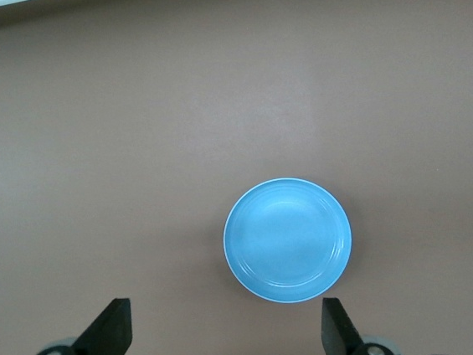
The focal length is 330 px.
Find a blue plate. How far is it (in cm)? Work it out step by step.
Location: (287, 237)
Opposite edges: (223, 240), (350, 240)
Span in pixels = 350 - 223 = 127 px
Real span ≈ 19.6 cm
Distance from the camera = focal length × real span / span in pixels = 330 × 19.6 / 127 = 50.9 cm
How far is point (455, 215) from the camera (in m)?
0.510
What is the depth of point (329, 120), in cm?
51.0
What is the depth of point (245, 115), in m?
0.516
